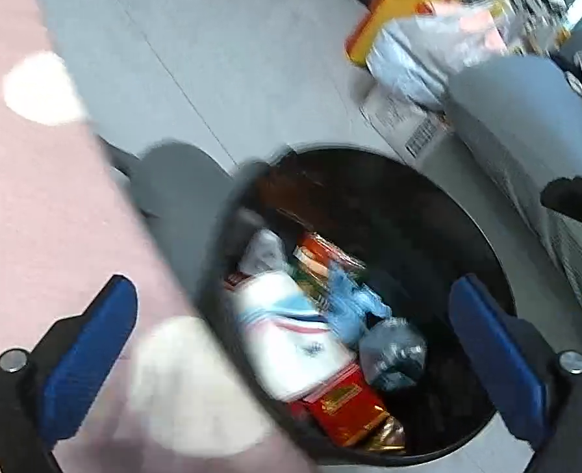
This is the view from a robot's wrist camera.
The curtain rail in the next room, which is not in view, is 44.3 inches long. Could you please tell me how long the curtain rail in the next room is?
44.3 inches
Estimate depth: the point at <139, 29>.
90 cm.
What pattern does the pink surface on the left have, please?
Large pale round spots
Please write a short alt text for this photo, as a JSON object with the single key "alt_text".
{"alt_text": "View from above of a black round bin holding crumpled wrappers and other litter, beside a pink spotted surface, with blue gripper fingers at the edges."}
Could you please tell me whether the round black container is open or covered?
It is open at the top, with no lid covering it.
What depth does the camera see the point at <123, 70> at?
81 cm.
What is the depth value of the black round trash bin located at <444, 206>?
31 cm.
